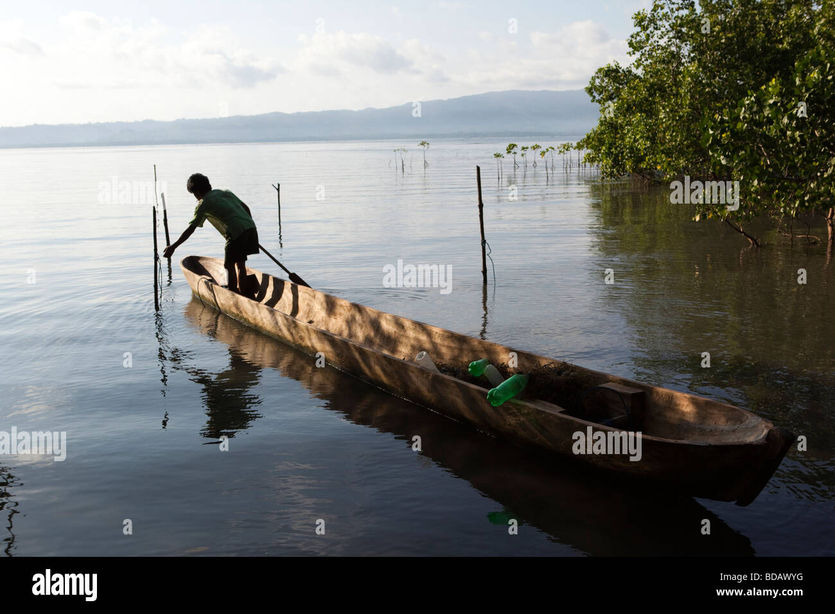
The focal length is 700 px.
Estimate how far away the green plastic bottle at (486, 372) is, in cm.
684.4
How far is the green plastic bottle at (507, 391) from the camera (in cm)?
621.9
